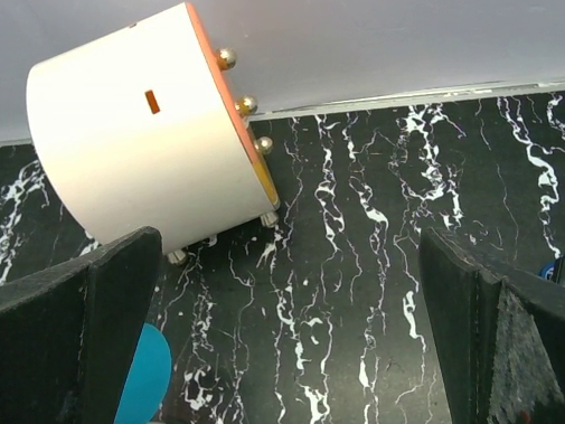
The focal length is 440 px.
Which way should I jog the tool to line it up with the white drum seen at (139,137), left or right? left
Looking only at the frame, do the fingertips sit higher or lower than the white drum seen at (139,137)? lower
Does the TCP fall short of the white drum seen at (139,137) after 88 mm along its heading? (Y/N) Y
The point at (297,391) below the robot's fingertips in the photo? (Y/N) Y
